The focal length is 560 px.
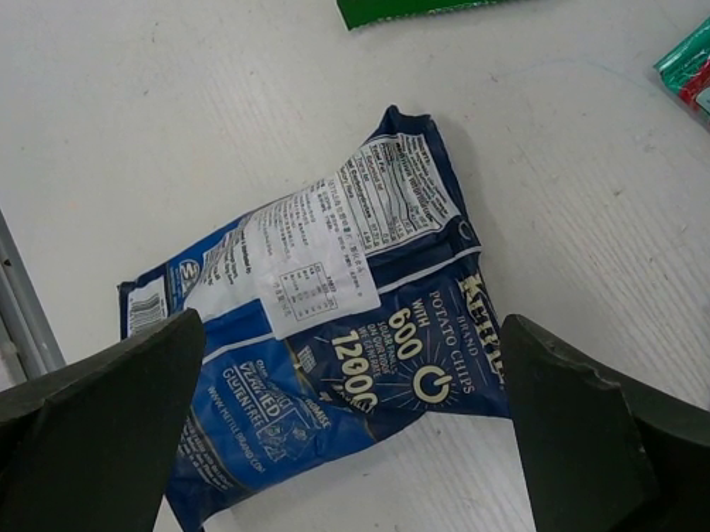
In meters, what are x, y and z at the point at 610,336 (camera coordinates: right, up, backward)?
(0.111, -0.030, -0.236)

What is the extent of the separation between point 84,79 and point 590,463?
367mm

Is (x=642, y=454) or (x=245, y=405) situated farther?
(x=245, y=405)

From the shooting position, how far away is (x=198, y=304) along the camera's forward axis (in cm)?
25.8

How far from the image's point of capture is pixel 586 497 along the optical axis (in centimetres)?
9.0

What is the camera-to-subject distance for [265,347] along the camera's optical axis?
0.251 m

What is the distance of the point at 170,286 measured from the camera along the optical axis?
29.2cm

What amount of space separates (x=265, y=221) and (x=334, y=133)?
6.8cm

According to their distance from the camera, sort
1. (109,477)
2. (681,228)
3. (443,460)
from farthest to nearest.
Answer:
(443,460) → (681,228) → (109,477)

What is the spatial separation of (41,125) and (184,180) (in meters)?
0.121

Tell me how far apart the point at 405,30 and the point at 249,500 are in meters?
0.257

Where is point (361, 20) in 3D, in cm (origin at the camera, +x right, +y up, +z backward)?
(0.3, 12.2, -27.3)

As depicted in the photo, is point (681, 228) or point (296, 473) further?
point (296, 473)

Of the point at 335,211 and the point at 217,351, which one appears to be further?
the point at 217,351

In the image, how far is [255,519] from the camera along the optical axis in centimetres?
29.4

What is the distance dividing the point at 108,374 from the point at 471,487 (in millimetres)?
201

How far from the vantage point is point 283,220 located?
24.4cm

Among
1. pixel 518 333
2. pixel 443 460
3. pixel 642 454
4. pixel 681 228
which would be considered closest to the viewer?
pixel 642 454

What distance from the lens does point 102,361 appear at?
0.106 meters

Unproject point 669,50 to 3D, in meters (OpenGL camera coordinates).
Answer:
(0.136, 0.093, -0.232)

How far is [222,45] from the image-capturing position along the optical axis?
31.5 centimetres

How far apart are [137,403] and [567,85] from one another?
223mm

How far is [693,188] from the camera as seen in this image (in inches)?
8.91
